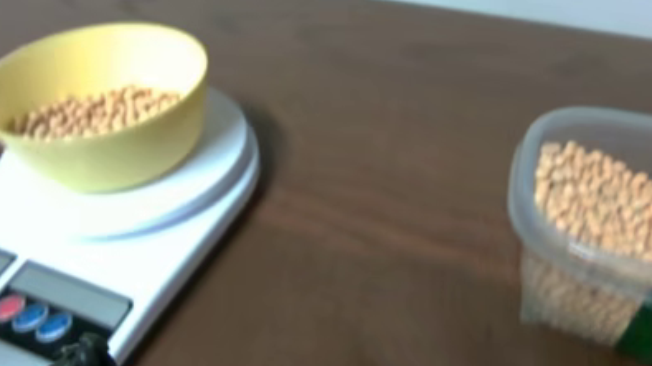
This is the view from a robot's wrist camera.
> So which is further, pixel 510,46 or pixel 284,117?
pixel 510,46
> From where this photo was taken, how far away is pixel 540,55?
18.2 inches
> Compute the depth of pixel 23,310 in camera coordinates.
10.1 inches
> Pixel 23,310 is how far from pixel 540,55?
16.7 inches
